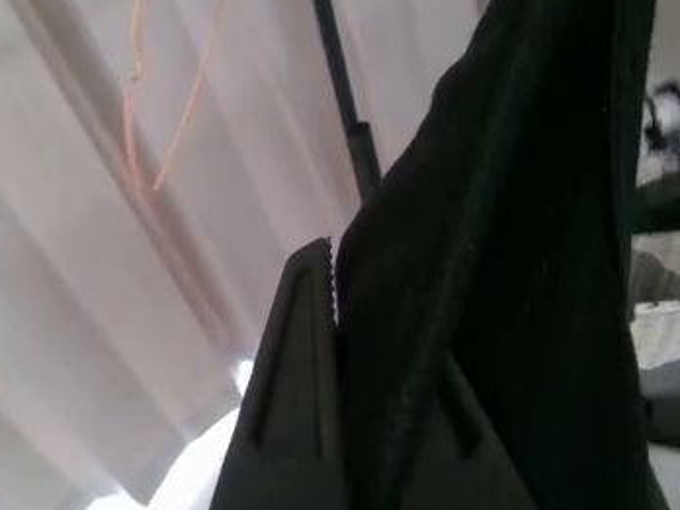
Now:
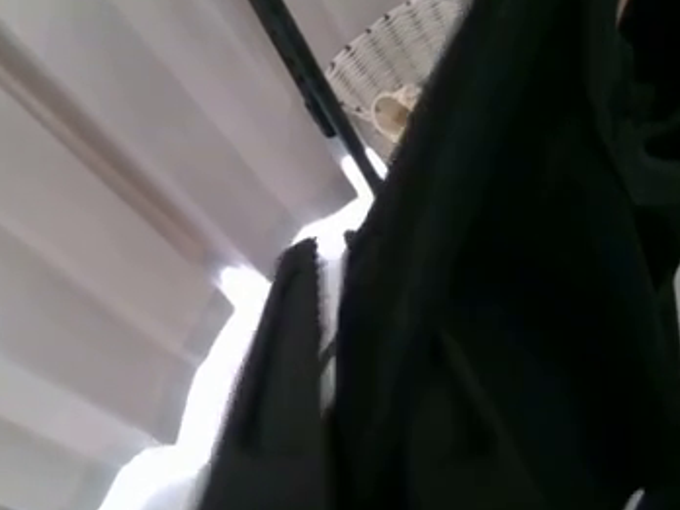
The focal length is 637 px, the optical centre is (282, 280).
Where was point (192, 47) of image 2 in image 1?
[284, 174]
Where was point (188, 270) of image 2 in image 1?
[211, 359]
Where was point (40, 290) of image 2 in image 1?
[88, 347]
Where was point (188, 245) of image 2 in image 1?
[220, 336]
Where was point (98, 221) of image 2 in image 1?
[158, 300]
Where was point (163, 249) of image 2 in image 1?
[205, 337]
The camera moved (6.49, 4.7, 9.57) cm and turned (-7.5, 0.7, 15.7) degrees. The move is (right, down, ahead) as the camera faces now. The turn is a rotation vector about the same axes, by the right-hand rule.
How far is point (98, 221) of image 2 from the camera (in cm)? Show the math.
In image 1: (158, 300)
Lens distortion: small
Corrected for the turn = (158, 300) rotated by (7.5, -0.7, -15.7) degrees = (149, 251)
Parallax in x = 149 − 98 = 51 px
Pixels from centre = 149 − 282 = -133 px
Depth = (focal length × move right − pixels from centre × move ahead) ÷ parallax = (637 × 6.49 − (-133) × 9.57) ÷ 51 = (4134.13 − (-1272.81)) ÷ 51 = 5406.94 ÷ 51 = 106.0 cm
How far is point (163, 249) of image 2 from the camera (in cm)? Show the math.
In image 1: (205, 337)
Lens distortion: small
Corrected for the turn = (205, 337) rotated by (7.5, -0.7, -15.7) degrees = (205, 274)
Parallax in x = 205 − 163 = 42 px
Pixels from centre = 205 − 282 = -77 px
Depth = (focal length × move right − pixels from centre × move ahead) ÷ parallax = (637 × 6.49 − (-77) × 9.57) ÷ 42 = (4134.13 − (-736.89)) ÷ 42 = 4871.02 ÷ 42 = 116.0 cm
